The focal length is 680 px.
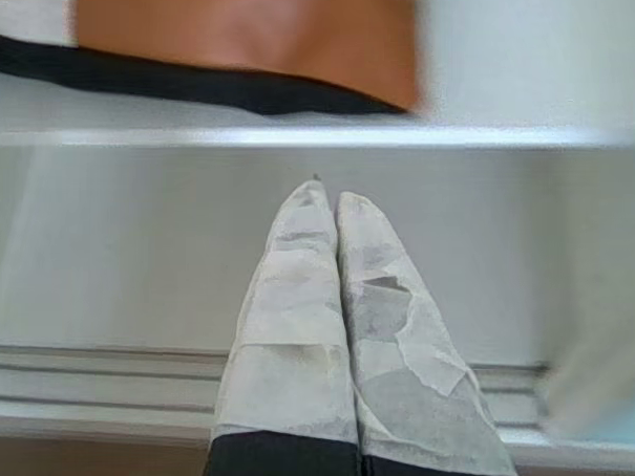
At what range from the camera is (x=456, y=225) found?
2.992ft

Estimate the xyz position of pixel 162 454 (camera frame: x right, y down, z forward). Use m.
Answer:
(-0.209, 0.290, 0.883)

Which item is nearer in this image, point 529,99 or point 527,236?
point 529,99

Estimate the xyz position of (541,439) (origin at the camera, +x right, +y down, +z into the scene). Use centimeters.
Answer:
(25.8, 23.6, 80.3)

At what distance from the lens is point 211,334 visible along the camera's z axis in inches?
34.05

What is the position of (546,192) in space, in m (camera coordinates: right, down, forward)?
(0.301, -0.060, 0.923)

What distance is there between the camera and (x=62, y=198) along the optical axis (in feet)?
3.09

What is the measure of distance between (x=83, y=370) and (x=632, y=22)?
716 mm

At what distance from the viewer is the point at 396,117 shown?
42.1 cm

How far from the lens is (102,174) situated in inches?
38.03

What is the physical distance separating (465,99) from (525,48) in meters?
0.06

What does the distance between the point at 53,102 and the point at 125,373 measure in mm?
490

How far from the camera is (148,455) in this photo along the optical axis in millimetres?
882

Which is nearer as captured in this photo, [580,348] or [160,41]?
[160,41]

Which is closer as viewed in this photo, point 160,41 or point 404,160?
point 160,41

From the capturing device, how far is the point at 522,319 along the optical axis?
0.85 meters

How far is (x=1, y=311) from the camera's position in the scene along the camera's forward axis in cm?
86.9

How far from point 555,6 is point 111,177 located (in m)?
0.68

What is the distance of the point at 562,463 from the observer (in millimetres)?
848

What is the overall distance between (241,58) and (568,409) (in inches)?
23.73

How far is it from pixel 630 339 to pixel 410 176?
0.39m
